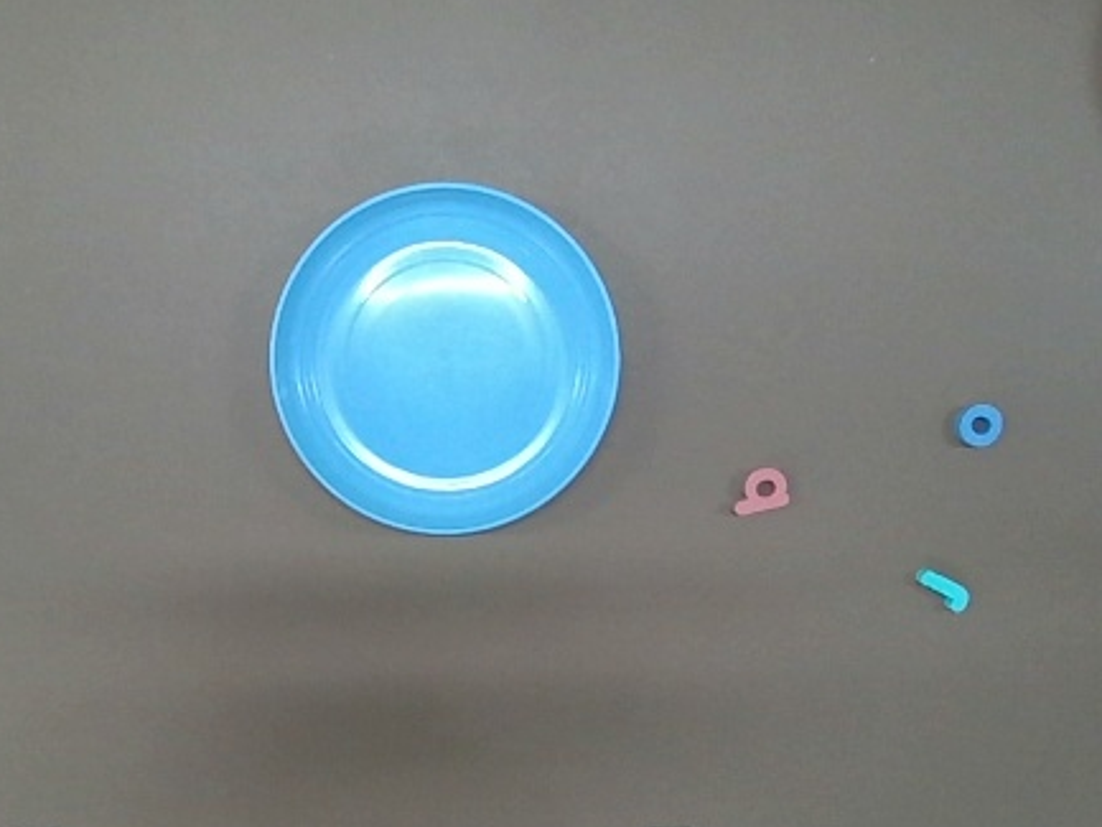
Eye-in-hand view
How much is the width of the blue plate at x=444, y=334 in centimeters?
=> around 19.7cm
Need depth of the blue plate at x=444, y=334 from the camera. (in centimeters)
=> around 57.4cm
